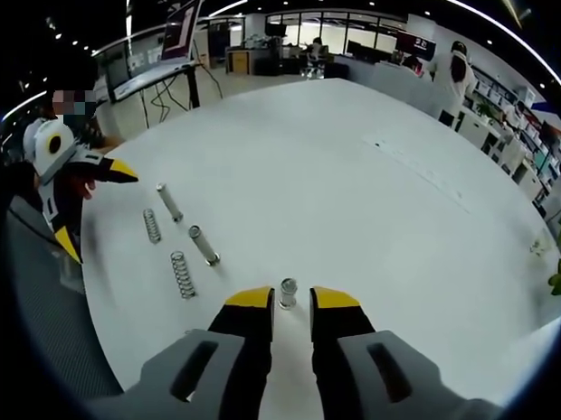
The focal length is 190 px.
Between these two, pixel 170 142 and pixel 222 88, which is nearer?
pixel 170 142

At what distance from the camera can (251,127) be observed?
399 mm

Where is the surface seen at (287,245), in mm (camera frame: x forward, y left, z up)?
(212, -8, -39)

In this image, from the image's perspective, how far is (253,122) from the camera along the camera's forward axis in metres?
0.419

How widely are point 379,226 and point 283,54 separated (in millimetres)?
4733

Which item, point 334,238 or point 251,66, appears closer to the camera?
point 334,238

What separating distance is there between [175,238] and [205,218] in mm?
48

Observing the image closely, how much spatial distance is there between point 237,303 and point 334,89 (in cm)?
83.7

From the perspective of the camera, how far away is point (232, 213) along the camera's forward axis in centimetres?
24.1

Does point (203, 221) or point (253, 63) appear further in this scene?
point (253, 63)

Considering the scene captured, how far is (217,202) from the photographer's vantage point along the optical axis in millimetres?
252

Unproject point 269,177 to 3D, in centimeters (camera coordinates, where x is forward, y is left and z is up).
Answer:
(28.8, 1.7, 4.9)

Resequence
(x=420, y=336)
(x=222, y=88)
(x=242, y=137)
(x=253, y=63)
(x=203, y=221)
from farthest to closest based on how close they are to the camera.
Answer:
1. (x=253, y=63)
2. (x=222, y=88)
3. (x=242, y=137)
4. (x=203, y=221)
5. (x=420, y=336)

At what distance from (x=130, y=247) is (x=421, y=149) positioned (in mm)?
636

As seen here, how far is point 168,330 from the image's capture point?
0.141 meters

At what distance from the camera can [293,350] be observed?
0.454 feet

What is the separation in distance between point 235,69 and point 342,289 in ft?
16.600

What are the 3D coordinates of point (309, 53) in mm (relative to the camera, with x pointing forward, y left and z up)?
(3270, -630, 3579)

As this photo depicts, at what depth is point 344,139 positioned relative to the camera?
1.230 feet

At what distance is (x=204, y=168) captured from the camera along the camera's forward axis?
30.3 centimetres

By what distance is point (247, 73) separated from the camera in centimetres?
366.1

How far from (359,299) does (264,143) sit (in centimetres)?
31.0

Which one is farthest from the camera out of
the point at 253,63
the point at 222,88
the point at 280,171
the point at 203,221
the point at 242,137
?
the point at 253,63
